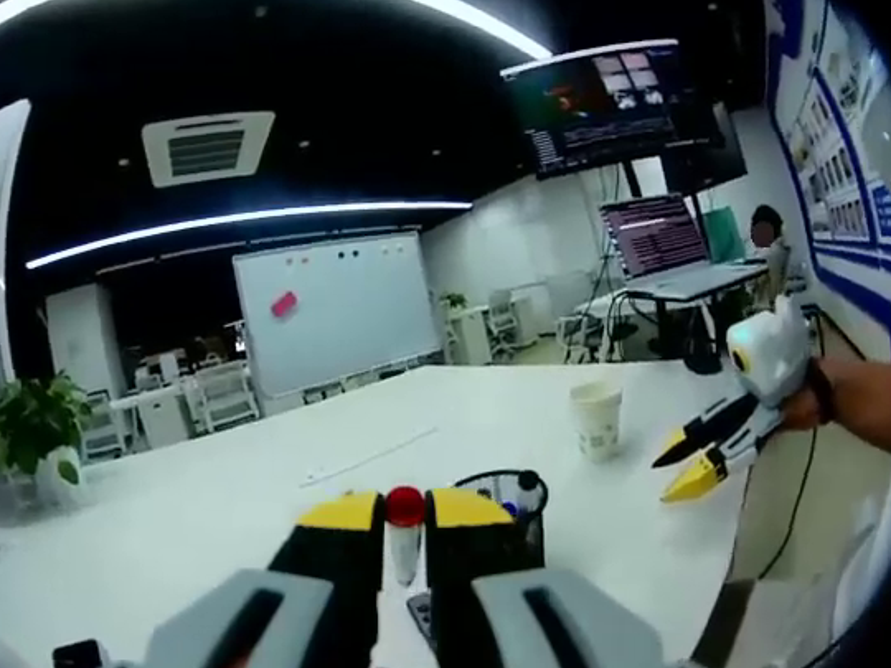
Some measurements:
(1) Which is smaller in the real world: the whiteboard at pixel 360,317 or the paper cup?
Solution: The paper cup
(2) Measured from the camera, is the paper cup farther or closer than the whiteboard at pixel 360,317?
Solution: Closer
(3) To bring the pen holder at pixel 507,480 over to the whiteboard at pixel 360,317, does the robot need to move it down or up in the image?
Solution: Up
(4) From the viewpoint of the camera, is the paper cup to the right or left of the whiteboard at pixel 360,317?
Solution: Right
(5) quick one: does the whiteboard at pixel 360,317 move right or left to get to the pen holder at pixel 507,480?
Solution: Right
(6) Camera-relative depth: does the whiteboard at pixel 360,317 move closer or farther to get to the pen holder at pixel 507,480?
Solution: Closer
